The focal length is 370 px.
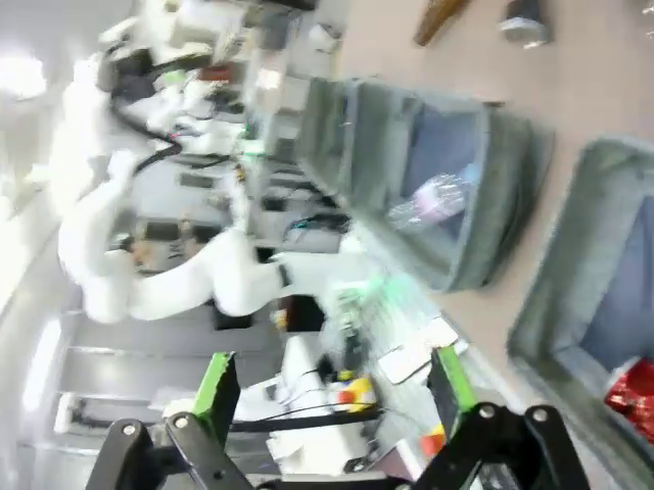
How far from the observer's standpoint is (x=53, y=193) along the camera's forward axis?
270.8 centimetres

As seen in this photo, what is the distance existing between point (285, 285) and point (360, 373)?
1.092 ft

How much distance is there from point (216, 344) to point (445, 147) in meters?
3.484

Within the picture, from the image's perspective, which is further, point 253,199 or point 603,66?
point 253,199

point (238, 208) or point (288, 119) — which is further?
point (238, 208)

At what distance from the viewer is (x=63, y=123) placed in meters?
2.692

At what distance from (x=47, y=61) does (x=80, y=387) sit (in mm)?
2889

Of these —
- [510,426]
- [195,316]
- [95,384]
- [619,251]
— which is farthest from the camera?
[195,316]

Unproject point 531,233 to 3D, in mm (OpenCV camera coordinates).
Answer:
(231, -22, 370)

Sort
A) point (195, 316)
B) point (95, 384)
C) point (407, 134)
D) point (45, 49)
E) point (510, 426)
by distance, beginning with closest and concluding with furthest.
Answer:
point (510, 426) < point (407, 134) < point (45, 49) < point (95, 384) < point (195, 316)

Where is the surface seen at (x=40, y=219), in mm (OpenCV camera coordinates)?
(-2460, -281, 2474)

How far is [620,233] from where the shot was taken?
0.848 feet

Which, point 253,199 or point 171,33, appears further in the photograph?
point 171,33

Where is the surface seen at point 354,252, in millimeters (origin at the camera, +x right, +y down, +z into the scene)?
(76, 0, 1022)

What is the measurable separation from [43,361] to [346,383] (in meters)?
3.035

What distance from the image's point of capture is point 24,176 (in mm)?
2091

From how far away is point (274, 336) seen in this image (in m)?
3.795

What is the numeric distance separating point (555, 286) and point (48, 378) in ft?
12.186

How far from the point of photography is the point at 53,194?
2709 mm

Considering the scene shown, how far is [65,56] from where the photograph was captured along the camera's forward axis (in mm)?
2366

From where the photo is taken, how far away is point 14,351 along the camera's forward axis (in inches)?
78.68

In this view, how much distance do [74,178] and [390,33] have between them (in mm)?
3778

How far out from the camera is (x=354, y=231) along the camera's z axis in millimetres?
1081
